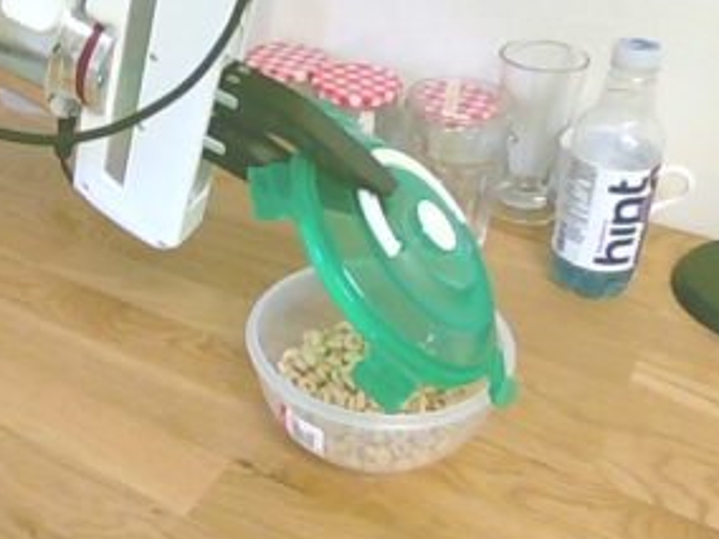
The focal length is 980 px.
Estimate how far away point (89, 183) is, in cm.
56.6
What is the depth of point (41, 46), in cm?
49.4
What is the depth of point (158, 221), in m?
0.555
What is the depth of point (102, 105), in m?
0.528
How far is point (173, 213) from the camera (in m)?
0.548
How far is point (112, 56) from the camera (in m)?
0.509
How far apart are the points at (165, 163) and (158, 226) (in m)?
0.046
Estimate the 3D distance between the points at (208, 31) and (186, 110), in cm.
4.9
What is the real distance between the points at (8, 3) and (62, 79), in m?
0.048
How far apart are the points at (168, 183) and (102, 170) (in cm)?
4.7
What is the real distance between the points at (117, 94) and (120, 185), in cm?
5.9
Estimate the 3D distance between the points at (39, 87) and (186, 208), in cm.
10.8
